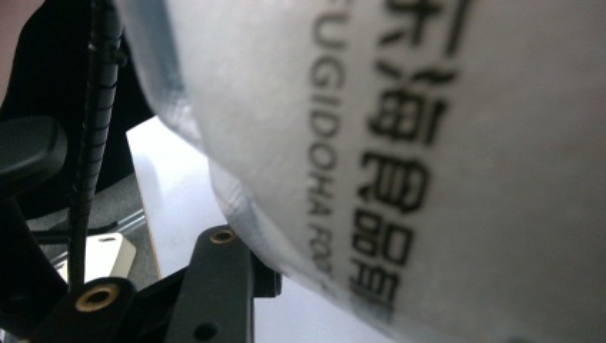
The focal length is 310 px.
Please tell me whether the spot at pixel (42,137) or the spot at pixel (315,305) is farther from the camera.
the spot at pixel (42,137)
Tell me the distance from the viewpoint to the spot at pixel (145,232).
120.1 cm
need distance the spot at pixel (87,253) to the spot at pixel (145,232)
19.3 cm
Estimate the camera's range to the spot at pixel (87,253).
108.7 cm
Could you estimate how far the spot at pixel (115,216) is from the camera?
126.1 cm
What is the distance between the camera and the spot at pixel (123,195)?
132.4 cm
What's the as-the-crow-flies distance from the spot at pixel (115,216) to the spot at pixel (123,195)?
10.4 cm
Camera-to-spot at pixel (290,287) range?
20.2 cm
